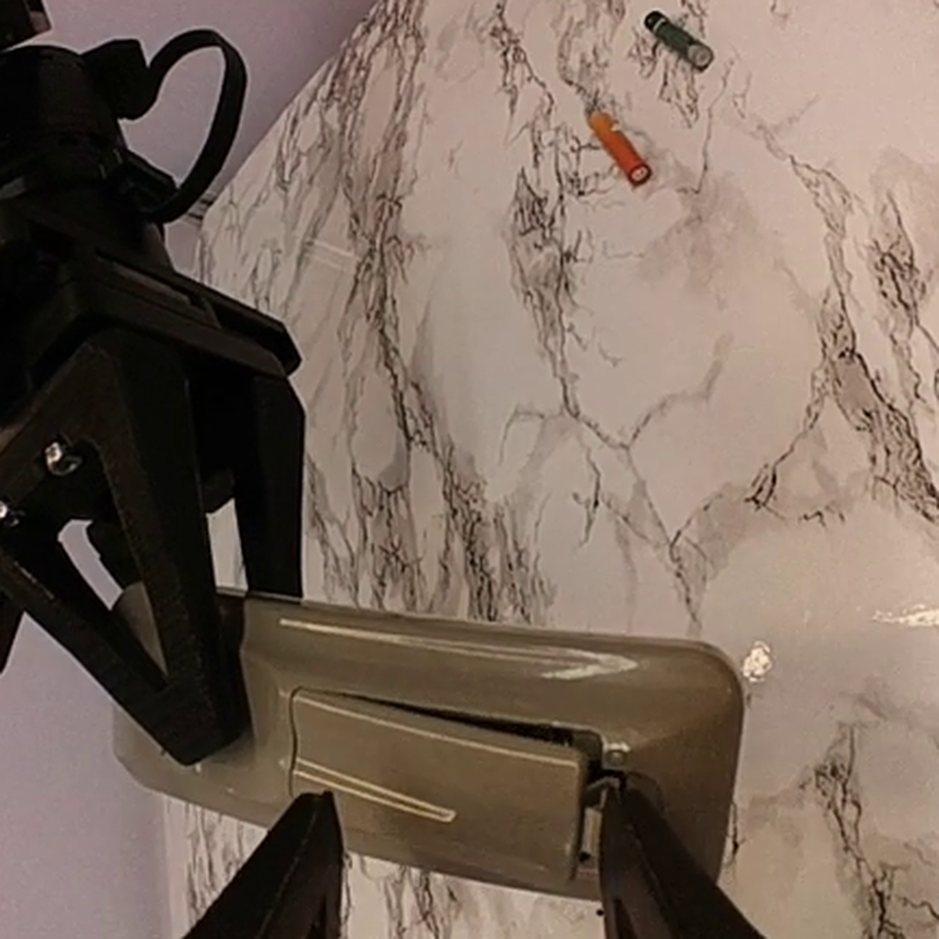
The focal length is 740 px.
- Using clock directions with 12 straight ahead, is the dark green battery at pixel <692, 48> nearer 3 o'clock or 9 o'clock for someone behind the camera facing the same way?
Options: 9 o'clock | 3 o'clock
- 3 o'clock
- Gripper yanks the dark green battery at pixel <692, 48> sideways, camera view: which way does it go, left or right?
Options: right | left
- left
